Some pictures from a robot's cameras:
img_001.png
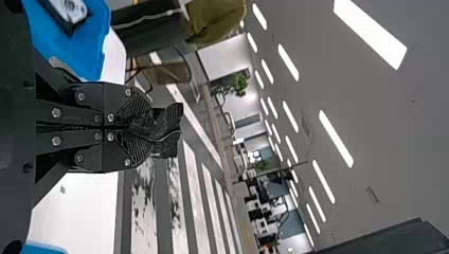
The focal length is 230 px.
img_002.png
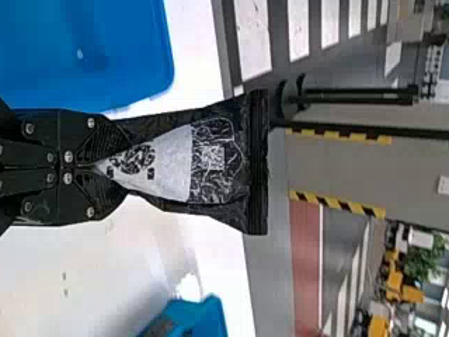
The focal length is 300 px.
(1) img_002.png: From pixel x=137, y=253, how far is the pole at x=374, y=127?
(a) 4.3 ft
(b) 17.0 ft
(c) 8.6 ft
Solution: a
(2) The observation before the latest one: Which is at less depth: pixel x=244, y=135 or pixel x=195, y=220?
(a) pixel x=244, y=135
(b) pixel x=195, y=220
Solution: b
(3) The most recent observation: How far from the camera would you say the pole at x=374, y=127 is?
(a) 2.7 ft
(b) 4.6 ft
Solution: b
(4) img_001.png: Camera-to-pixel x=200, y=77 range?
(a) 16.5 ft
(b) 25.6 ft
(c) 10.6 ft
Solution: b
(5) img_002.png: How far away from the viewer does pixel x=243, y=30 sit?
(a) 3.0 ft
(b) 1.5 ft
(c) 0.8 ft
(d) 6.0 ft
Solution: d
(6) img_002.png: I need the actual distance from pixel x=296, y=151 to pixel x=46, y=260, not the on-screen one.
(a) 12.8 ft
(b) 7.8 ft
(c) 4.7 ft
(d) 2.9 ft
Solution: b
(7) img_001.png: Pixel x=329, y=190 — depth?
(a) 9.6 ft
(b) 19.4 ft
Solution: b
